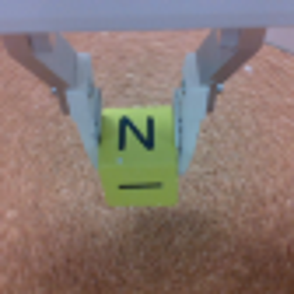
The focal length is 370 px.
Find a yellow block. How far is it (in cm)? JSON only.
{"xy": [138, 159], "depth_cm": 16.3}
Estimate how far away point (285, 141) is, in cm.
27.3
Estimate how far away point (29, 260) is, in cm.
22.5
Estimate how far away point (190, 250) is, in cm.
22.8
